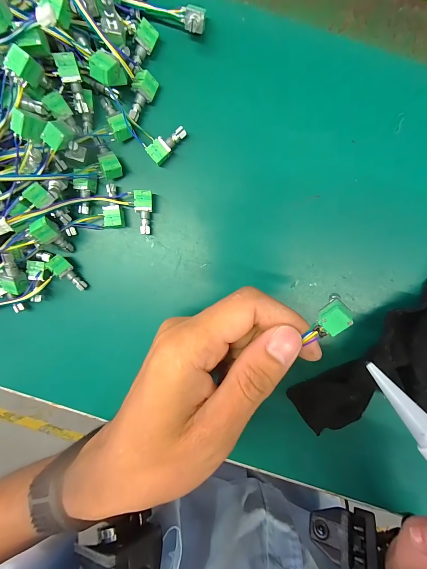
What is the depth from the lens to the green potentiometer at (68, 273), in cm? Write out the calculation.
Edges: (50, 258), (83, 290)
Real span parallel to the image plane: about 3.2 cm
Span in pixels = sqrt((83 - 50)^2 + (290 - 258)^2) = 46 px
Focal length: about 260 px
Depth = focal length * real span / span in pixels = 260 * 3.2 / 46 = 18.1 cm
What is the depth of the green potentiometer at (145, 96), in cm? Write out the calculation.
Edges: (149, 72), (131, 119)
Real span parallel to the image plane: about 3.3 cm
Span in pixels = sqrt((149 - 131)^2 + (119 - 72)^2) = 50 px
Depth = focal length * real span / span in pixels = 260 * 3.3 / 50 = 17.2 cm
